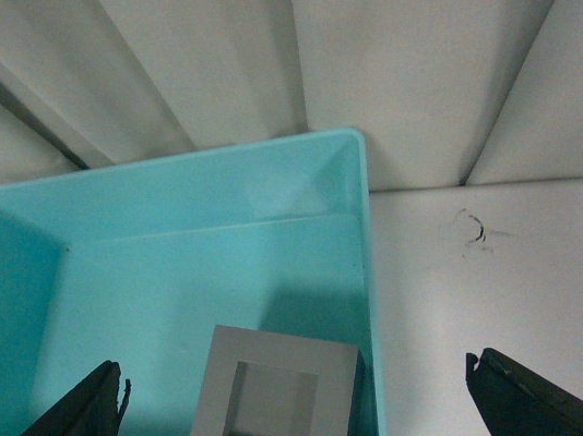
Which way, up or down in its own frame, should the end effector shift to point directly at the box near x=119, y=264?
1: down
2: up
1
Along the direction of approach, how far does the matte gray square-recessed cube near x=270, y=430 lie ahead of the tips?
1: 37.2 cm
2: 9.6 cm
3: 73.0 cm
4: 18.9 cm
2
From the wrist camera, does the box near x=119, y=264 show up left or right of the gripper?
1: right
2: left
2
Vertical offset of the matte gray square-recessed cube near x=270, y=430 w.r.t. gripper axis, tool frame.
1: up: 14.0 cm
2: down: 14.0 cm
2
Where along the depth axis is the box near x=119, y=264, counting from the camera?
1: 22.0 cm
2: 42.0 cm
2
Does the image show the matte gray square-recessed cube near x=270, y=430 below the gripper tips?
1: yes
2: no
1
